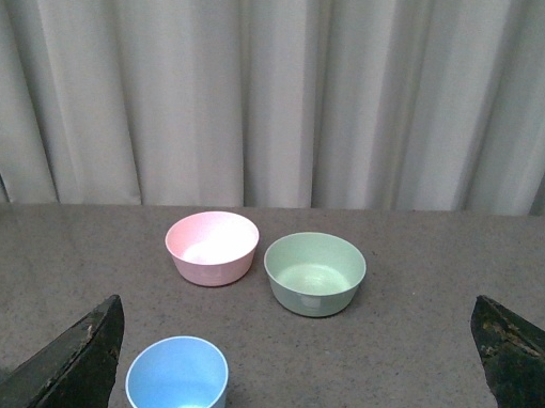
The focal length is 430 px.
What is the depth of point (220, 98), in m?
0.615
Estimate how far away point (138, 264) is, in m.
0.573
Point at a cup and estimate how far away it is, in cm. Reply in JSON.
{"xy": [175, 381], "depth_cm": 37.0}
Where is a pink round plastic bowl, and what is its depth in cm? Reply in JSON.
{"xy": [212, 244], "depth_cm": 60.1}
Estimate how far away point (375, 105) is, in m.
0.629
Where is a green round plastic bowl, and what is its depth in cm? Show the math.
Position in the image: (315, 270)
Opposite edges: (268, 274), (364, 274)
Apparent span = 364 - 268 = 96 px
Real span ≈ 11.4 cm
Distance from the camera = focal length * real span / apparent span = 430 * 11.4 / 96 = 51.1 cm
